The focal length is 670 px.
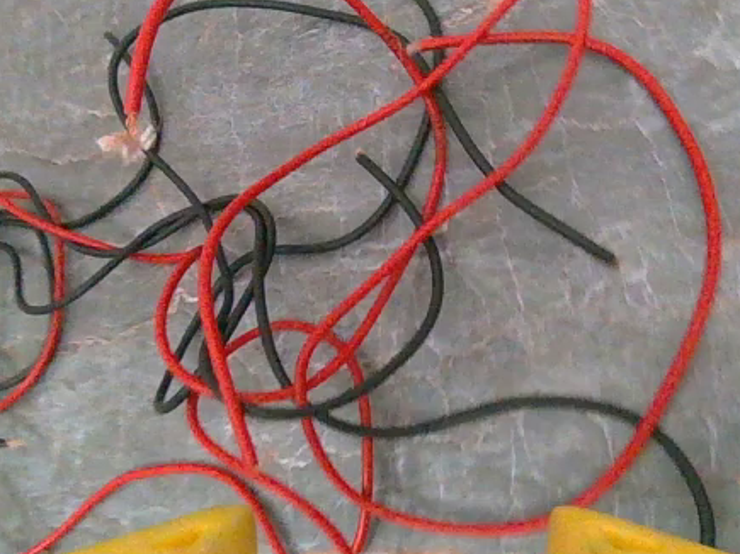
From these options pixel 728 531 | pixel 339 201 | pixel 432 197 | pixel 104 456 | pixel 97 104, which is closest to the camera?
pixel 728 531

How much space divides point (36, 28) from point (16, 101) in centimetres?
3.7

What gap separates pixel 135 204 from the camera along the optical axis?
0.265 m

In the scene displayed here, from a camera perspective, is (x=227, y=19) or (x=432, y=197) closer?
(x=432, y=197)

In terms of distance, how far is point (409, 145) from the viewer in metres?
0.209

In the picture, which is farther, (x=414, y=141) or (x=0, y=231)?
(x=0, y=231)

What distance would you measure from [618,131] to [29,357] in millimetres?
241

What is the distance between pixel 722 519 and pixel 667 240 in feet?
0.223

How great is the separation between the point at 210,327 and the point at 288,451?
0.067 meters

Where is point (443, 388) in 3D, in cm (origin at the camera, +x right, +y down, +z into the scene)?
(2.1, 3.2, 18.8)

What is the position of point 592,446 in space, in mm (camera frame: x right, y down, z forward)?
(57, 43, 165)

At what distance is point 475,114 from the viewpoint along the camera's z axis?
20.0cm

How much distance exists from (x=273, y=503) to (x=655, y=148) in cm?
15.3

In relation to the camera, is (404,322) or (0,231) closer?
(404,322)

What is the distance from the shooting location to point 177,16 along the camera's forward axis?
27.3 centimetres

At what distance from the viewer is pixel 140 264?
0.843ft

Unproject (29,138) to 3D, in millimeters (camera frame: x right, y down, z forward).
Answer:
(-154, -63, 307)

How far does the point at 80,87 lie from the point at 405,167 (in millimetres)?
172

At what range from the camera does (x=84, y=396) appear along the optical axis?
0.258m

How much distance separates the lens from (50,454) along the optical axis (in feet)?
0.856

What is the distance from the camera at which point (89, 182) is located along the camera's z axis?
0.281 meters

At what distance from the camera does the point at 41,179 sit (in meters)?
0.297

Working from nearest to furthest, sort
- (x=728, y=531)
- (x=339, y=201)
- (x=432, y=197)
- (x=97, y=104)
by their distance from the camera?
(x=728, y=531) → (x=432, y=197) → (x=339, y=201) → (x=97, y=104)
